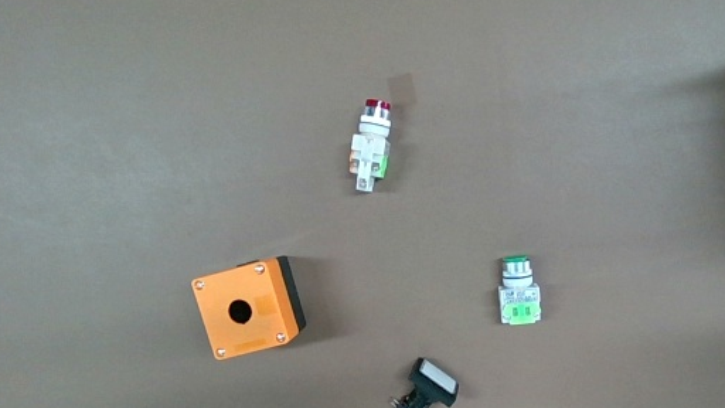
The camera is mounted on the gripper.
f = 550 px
[INFO] the orange box width, estimated: 0.09 meters.
